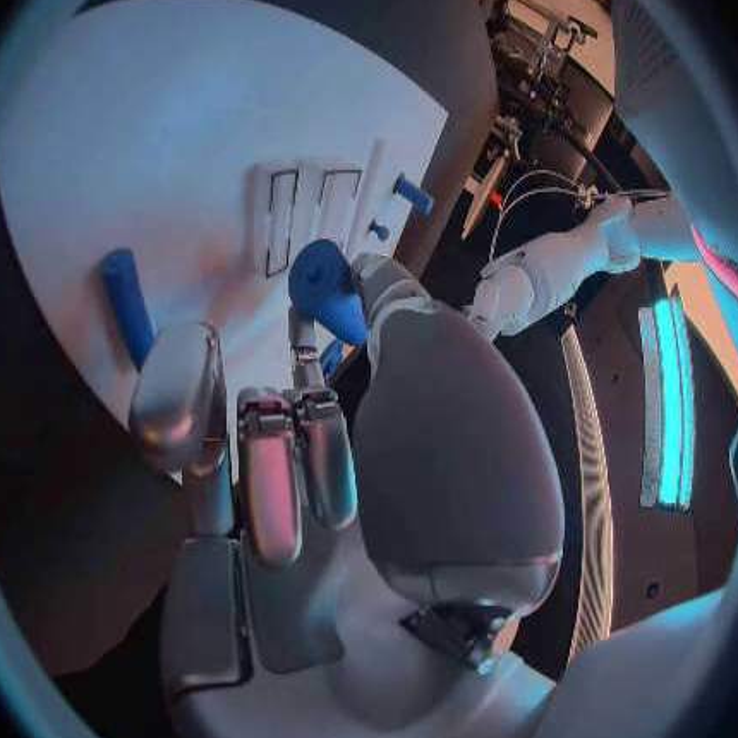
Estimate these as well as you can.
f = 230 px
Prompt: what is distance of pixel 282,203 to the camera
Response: Somewhere near 11.0 centimetres.

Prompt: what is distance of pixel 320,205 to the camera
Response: Somewhere near 13.2 centimetres.

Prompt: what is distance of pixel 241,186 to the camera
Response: Somewhere near 9.4 centimetres.

